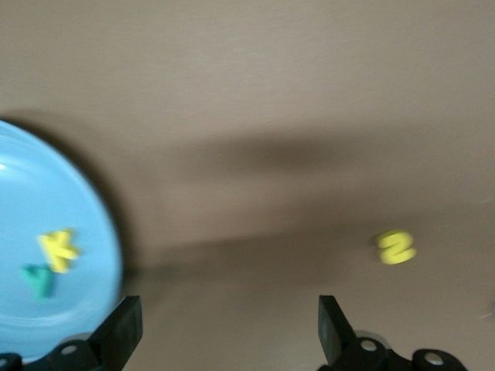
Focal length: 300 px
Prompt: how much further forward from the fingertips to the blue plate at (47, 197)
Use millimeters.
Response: 65 mm

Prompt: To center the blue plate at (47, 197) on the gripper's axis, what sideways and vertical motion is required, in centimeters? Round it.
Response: Left: 14 cm; up: 5 cm

